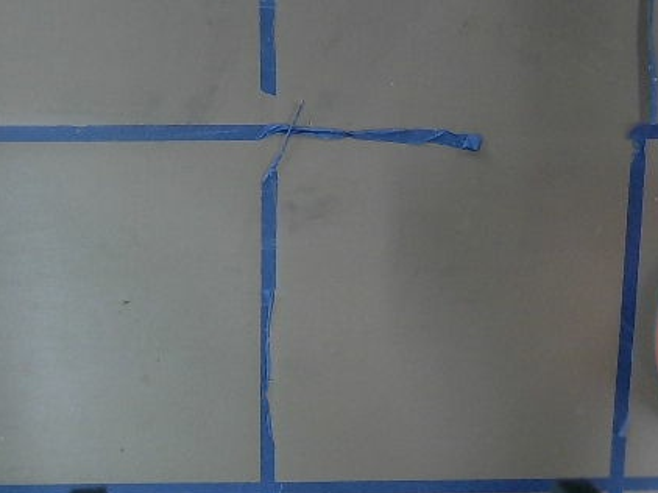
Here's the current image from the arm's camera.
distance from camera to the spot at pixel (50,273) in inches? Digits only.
18.0

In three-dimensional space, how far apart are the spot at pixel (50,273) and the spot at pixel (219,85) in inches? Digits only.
6.4

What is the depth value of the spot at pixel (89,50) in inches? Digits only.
17.4

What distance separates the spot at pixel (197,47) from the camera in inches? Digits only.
17.6

